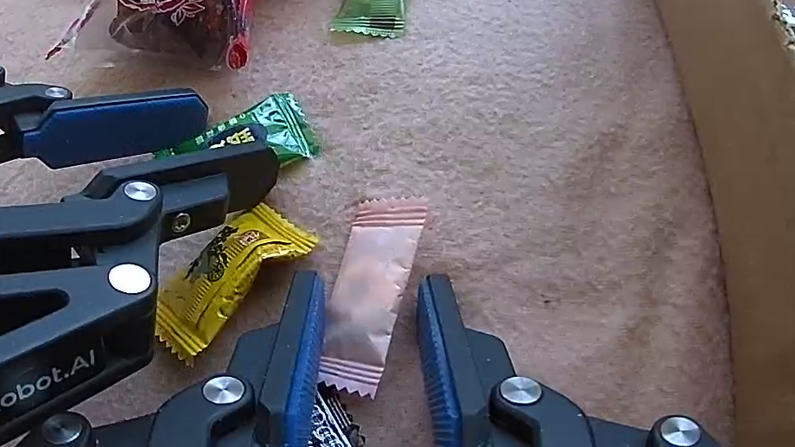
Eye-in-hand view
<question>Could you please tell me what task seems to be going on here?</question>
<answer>A gripper seems to be about to pick up a small wrapped item from a soft surface.</answer>
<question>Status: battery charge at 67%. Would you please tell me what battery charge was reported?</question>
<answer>The reported battery charge is 67%.</answer>
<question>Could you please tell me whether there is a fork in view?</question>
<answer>No, there is no fork in view.</answer>
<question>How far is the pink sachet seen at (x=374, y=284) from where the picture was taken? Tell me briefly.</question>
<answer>12.3 cm or so.</answer>
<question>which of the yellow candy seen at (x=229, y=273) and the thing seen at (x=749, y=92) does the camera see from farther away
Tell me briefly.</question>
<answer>I think the yellow candy.</answer>
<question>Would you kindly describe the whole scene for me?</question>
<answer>Several small wrapped items in different colours lie on a soft, pinkish-beige fabric surface. Black gripper fingers with blue pads surround a pink packet in the middle, and another similar gripper reaches in from the left. A brown edge runs along the right side.</answer>
